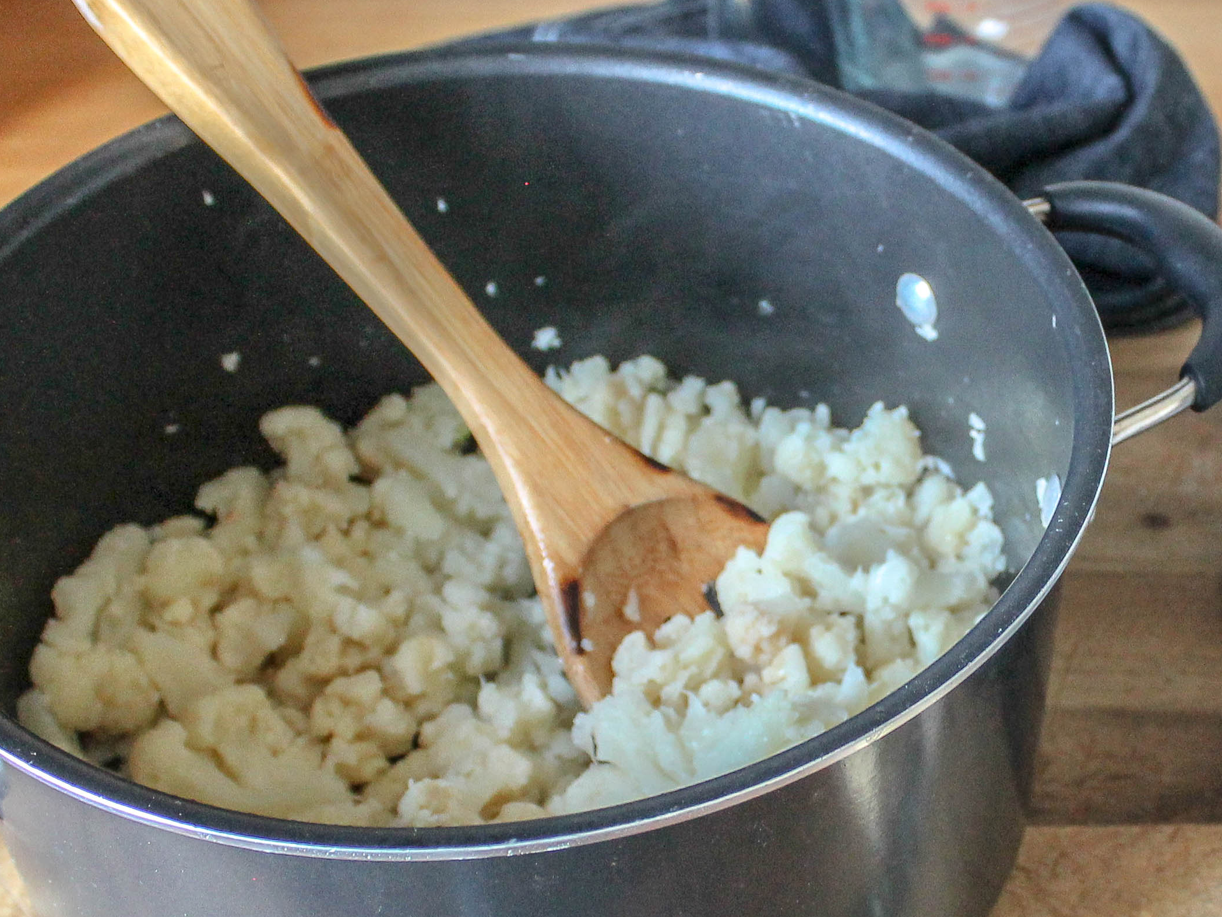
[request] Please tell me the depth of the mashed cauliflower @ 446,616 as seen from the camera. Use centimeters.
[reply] 54.8 cm
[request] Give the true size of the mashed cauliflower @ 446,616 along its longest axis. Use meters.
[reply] 0.228 m
